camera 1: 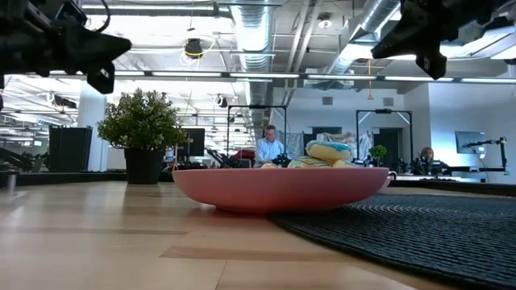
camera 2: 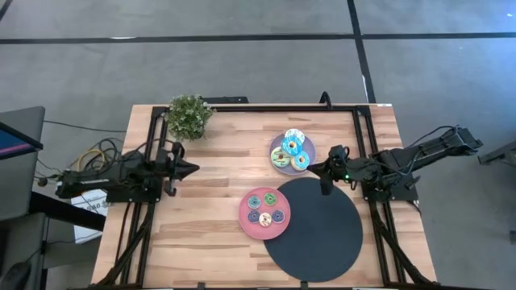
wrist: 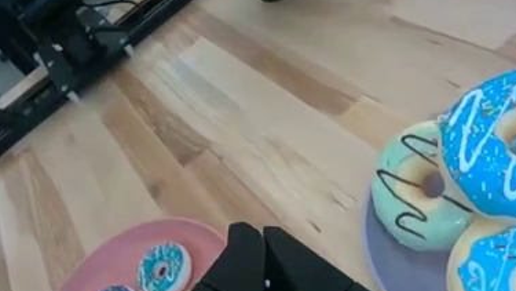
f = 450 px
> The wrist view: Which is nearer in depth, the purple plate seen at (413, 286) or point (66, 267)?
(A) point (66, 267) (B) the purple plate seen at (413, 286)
(B)
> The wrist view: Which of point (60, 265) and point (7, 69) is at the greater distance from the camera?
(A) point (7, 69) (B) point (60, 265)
(A)
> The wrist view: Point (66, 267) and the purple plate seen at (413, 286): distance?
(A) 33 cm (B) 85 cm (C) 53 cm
(A)
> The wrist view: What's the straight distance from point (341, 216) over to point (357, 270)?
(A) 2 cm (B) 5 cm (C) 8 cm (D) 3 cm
(B)
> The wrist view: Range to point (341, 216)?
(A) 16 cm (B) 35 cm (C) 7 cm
(B)
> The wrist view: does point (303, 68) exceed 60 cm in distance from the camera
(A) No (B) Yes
(A)
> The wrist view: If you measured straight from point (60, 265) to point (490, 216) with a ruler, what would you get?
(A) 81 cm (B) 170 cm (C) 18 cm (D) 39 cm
(D)
